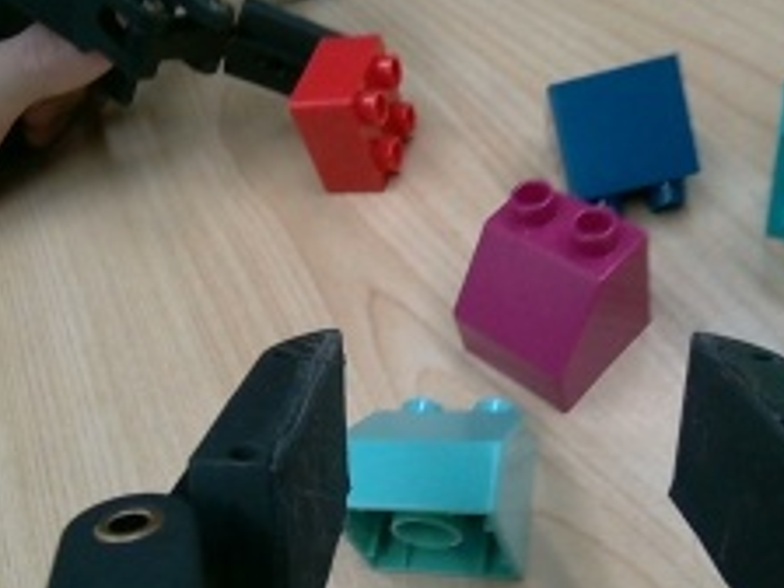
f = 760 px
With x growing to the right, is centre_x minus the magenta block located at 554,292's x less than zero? yes
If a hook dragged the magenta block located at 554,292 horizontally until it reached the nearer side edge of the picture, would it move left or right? right
